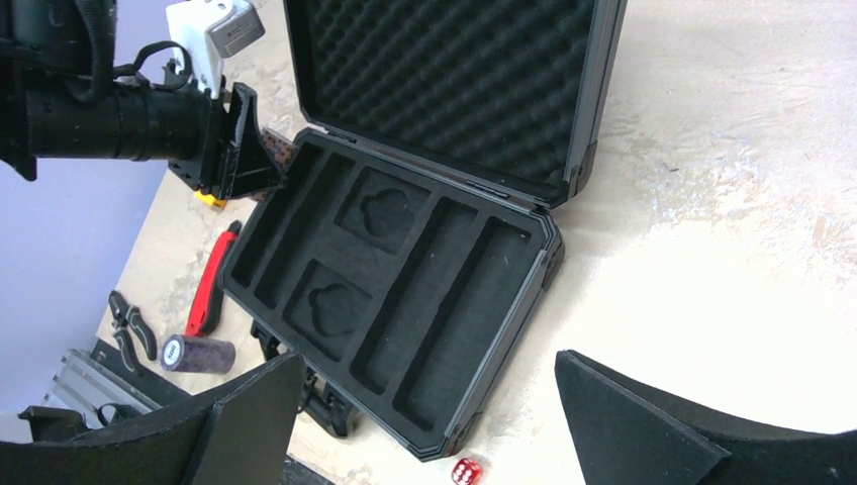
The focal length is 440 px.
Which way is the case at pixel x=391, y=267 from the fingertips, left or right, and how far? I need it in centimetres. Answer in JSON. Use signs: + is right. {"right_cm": -3.5}
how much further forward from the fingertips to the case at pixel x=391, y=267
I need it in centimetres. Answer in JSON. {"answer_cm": 19.3}
